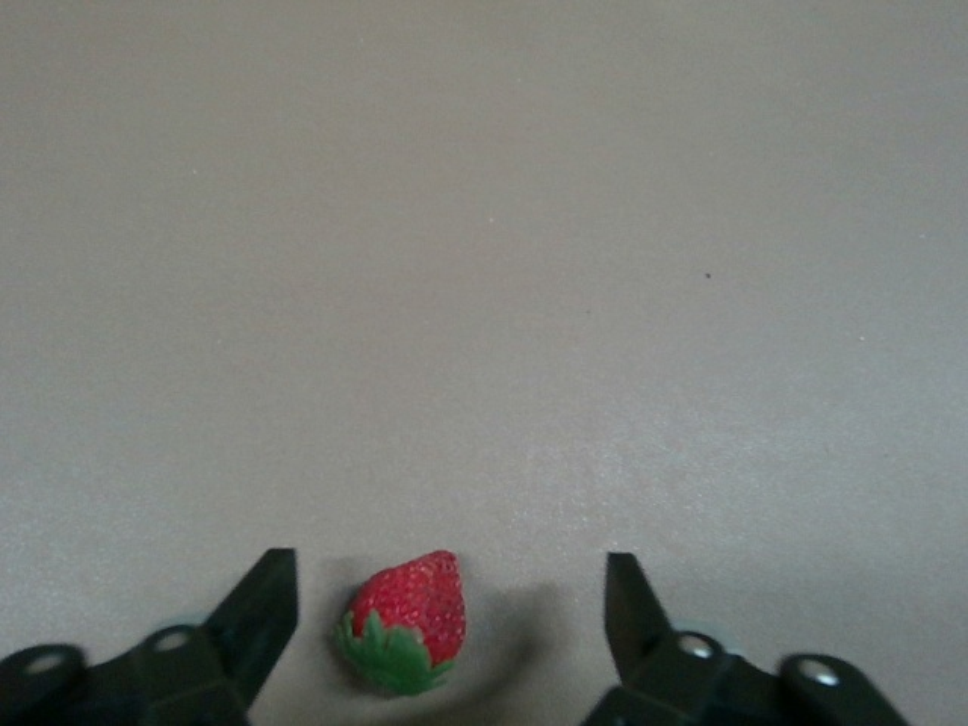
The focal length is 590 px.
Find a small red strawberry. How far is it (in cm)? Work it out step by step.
Position in the image: (401, 628)
Edges: (362, 589), (461, 644)
Size in the image = sqrt((461 - 362)^2 + (644 - 589)^2) = 113 px
Physical size: about 2.7 cm
Distance from the camera = focal length * physical size / size in the image = 590 * 2.7 / 113 = 14.1 cm
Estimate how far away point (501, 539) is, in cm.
17.3
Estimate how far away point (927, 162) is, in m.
0.264
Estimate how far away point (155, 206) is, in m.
0.195
